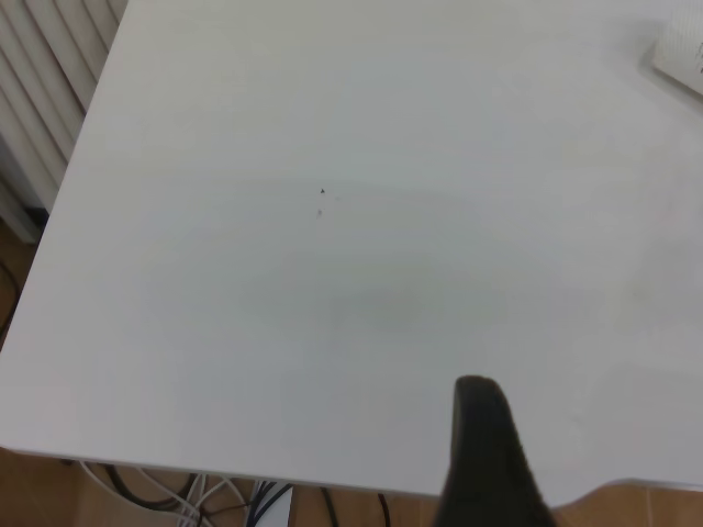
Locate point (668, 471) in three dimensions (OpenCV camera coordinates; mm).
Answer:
(208, 135, 457)

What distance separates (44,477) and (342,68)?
3.503 feet

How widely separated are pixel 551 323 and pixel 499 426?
0.418 meters

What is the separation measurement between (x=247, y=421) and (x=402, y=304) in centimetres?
14.1

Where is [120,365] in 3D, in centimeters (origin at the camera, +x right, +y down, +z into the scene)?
(-16.9, 6.7, 48.1)

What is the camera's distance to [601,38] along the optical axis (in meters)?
0.631

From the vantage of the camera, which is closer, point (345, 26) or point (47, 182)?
point (345, 26)

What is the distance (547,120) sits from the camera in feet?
1.929

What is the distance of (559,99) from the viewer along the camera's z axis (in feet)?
1.962

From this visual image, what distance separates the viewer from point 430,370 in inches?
19.07

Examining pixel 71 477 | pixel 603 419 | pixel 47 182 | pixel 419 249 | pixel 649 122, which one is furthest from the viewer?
pixel 71 477

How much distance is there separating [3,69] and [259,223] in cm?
51.2

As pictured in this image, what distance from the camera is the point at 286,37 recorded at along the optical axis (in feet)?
2.046

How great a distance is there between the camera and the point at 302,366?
0.484 meters

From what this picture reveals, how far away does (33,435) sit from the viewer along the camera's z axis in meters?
0.457

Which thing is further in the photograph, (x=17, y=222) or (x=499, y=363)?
(x=17, y=222)

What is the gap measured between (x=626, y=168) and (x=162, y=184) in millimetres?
384

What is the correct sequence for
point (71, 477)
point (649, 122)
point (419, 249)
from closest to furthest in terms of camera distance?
point (419, 249)
point (649, 122)
point (71, 477)

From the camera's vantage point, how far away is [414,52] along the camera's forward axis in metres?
0.619

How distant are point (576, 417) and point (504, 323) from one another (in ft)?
0.270

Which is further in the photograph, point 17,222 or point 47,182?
point 17,222

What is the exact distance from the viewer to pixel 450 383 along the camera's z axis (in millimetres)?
481

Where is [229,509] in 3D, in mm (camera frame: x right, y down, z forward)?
(-243, 448, 1269)
